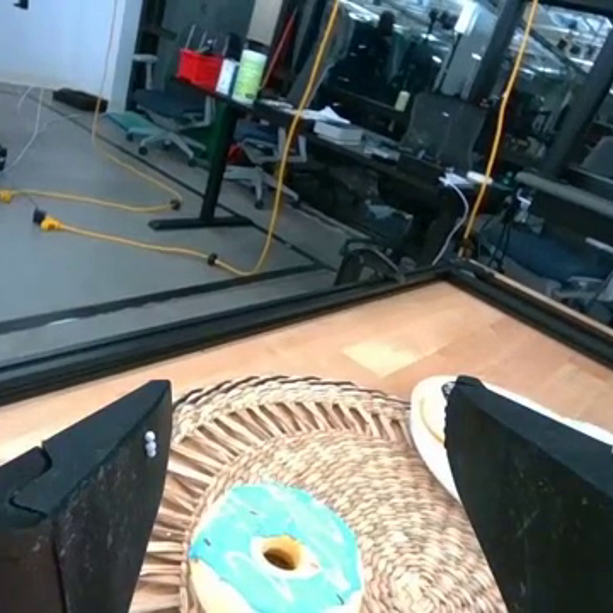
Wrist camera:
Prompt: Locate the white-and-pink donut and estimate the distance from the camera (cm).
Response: White-and-pink donut not found

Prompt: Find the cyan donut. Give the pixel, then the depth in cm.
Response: x=269, y=545, 25.0cm

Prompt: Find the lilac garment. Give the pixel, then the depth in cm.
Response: Not found

